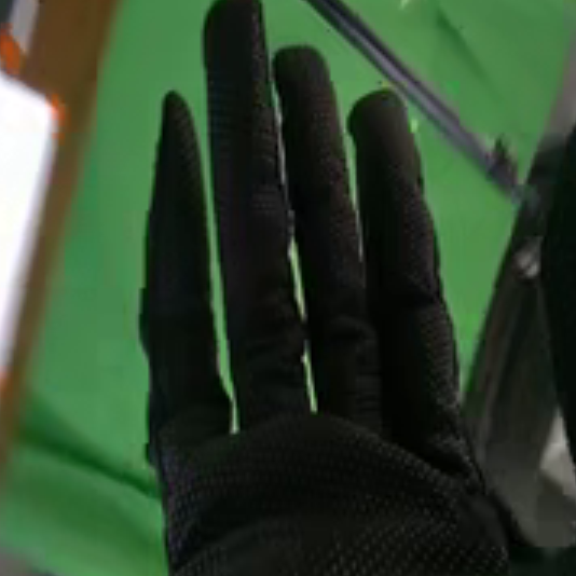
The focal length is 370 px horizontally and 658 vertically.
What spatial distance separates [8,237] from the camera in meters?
0.32

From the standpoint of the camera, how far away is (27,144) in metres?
0.32

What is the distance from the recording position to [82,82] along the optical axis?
372 mm

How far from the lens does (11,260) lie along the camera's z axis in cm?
33.2

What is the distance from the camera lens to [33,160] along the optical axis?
32.9 centimetres

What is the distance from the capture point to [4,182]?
0.30m

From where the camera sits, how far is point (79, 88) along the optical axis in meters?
0.37

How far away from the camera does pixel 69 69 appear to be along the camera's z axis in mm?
348

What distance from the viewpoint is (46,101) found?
32.9 cm
